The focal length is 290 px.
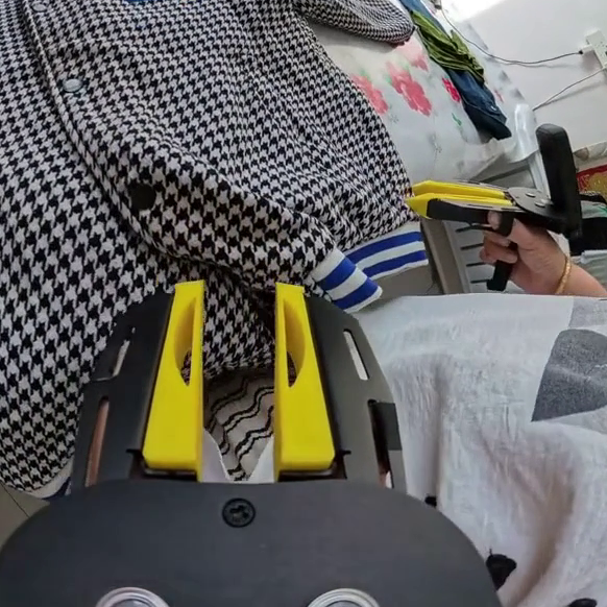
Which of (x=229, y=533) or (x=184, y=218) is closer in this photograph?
(x=229, y=533)

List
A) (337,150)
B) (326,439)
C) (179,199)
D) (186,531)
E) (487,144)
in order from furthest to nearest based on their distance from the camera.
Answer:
(487,144) → (337,150) → (179,199) → (326,439) → (186,531)

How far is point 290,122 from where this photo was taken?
0.243 meters

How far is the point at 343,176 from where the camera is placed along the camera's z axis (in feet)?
0.843

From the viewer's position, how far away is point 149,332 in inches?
3.36

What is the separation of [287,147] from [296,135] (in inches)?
0.90

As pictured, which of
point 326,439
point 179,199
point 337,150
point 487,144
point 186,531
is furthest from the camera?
point 487,144

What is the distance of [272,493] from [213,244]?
0.172 metres

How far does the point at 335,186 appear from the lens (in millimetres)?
245

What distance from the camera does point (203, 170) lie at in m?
0.178

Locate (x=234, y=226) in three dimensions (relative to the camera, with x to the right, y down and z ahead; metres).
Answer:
(-0.047, -0.053, 0.195)

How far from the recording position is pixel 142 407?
67 mm

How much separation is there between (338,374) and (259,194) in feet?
0.510

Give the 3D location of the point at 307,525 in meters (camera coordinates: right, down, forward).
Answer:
(0.002, 0.043, 0.048)

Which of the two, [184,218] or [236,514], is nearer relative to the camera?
[236,514]

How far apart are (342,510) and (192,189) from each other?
0.627ft

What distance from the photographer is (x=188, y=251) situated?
190mm

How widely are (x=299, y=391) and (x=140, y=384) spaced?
0.045 metres

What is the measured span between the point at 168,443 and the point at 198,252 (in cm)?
15.4

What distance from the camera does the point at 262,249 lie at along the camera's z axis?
0.671 feet

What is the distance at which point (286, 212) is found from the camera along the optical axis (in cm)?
20.7

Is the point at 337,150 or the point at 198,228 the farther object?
the point at 337,150

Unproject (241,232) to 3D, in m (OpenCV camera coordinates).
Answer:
(-0.043, -0.050, 0.197)
